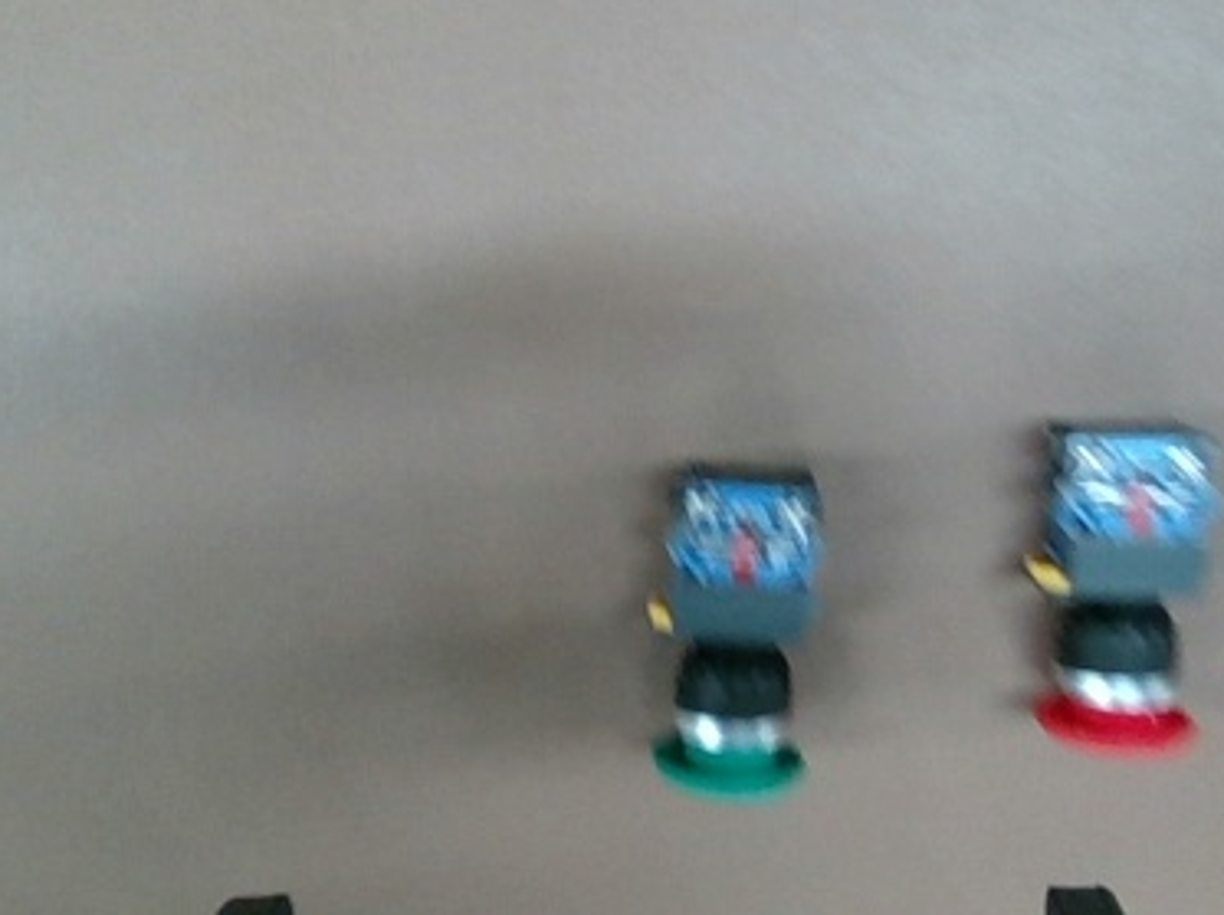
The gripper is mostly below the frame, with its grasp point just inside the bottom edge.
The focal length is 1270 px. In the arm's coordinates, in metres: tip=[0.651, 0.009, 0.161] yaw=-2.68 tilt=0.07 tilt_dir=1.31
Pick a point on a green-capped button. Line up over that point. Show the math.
Green-capped button: at (739, 624)
Going straight down, the gripper lands at: (732, 601)
Gap right in the image: about 0.002 m
Gap up in the image: about -0.005 m
Image right, in the arm's axes = (cos(yaw), sin(yaw)) = (cos(-2.68), sin(-2.68)) = (-0.895, -0.445)
Image up, in the arm's axes = (-sin(yaw), cos(yaw)) = (0.445, -0.895)
Move = gap right * image right + gap up * image up = 0.002 * (-0.895, -0.445) + (-0.005) * (0.445, -0.895) = (-0.004, 0.004) m
Target = tip + move = (0.651, 0.009) + (-0.004, 0.004) = (0.647, 0.013) m
Length of the move = sqrt((-0.004)^2 + 0.004^2) = 0.006 m
Lined up before the move (within 0.02 m)? 0.006 < 0.02, so yes
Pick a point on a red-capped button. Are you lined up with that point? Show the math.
Red-capped button: at (1127, 575)
Going straight down, the gripper lands at: (732, 601)
Gap right in the image: about 0.093 m
Gap up in the image: about 0.006 m
Image right, in the arm's axes = (cos(yaw), sin(yaw)) = (cos(-2.68), sin(-2.68)) = (-0.895, -0.445)
Image up, in the arm's axes = (-sin(yaw), cos(yaw)) = (0.445, -0.895)
Move = gap right * image right + gap up * image up = 0.093 * (-0.895, -0.445) + 0.006 * (0.445, -0.895) = (-0.081, -0.047) m
Target = tip + move = (0.651, 0.009) + (-0.081, -0.047) = (0.570, -0.038) m
Length of the move = sqrt((-0.081)^2 + (-0.047)^2) = 0.094 m
Lined up (within 0.02 m)? 0.094 >= 0.02, so no
